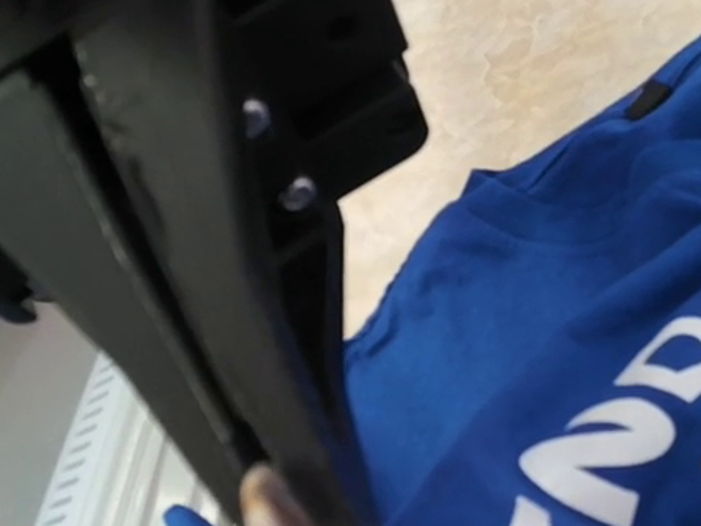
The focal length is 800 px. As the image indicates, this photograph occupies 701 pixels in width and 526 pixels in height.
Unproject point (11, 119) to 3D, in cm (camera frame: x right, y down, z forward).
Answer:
(-4.5, -1.9, 10.0)

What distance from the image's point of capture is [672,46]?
0.32 meters

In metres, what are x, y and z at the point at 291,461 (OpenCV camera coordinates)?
(-0.007, 0.022, 0.087)

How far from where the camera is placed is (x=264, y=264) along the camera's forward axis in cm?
9.5

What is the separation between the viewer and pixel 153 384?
0.09 meters

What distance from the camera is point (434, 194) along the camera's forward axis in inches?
13.88

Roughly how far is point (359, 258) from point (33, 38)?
0.840ft

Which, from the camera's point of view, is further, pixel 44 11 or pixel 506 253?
pixel 506 253

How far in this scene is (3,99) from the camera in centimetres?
10.1

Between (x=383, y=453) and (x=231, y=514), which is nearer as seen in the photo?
(x=231, y=514)

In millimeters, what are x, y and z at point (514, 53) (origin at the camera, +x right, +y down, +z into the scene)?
(84, -108, 398)

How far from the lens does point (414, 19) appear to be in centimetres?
51.5

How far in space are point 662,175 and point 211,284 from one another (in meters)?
0.19

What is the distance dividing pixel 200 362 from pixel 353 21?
67 millimetres

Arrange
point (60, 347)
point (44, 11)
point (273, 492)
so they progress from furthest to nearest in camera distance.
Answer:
1. point (60, 347)
2. point (44, 11)
3. point (273, 492)

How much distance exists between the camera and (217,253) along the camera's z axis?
93mm

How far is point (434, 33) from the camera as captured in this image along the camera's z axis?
0.48 meters

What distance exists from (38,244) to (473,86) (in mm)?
332

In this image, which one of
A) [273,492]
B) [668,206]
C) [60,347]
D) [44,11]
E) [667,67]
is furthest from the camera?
[60,347]

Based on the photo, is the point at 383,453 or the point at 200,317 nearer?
the point at 200,317

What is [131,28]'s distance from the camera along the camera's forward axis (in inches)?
3.91

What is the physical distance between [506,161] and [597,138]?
0.07 meters

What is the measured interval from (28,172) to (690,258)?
0.18 meters
